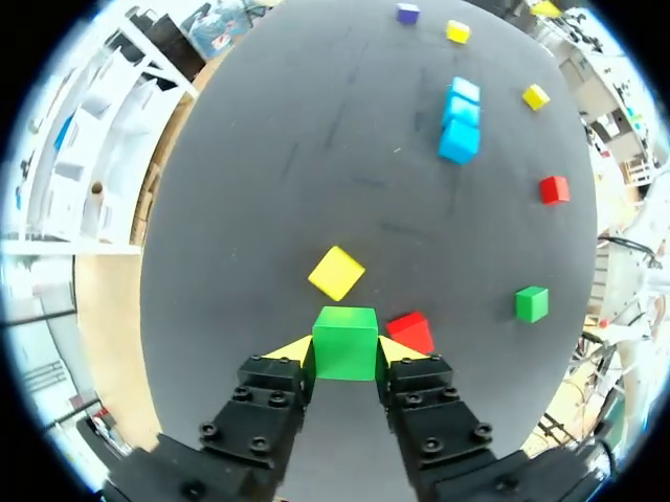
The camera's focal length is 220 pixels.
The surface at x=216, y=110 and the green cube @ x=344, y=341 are 29.5 cm apart.
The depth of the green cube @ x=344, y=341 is 9.7 cm.
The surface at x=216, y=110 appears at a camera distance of 19.8 cm.
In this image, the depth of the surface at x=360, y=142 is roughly 19.4 cm.
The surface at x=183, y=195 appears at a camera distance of 19.9 cm.
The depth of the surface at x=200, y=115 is 19.9 cm.
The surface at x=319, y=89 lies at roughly 19.5 cm from the camera.
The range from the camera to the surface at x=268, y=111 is 19.7 cm.
